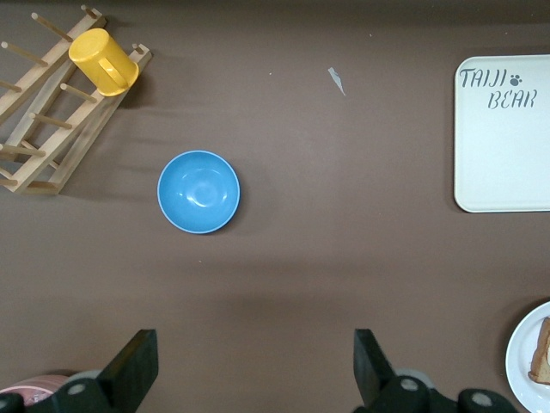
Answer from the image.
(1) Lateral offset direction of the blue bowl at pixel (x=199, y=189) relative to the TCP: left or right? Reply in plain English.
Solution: Looks like left.
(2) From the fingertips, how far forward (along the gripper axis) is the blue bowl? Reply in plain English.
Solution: 16.4 inches from the fingertips.
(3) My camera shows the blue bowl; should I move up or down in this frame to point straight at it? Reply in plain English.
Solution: In the picture, up.
